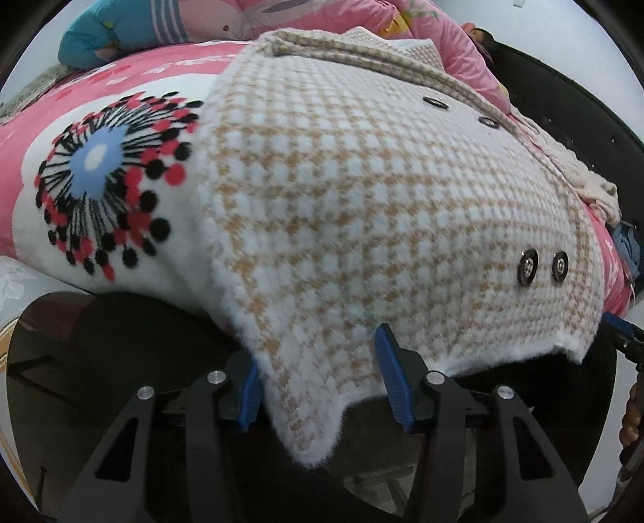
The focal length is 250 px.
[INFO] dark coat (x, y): not in view
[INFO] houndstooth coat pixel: (362, 193)
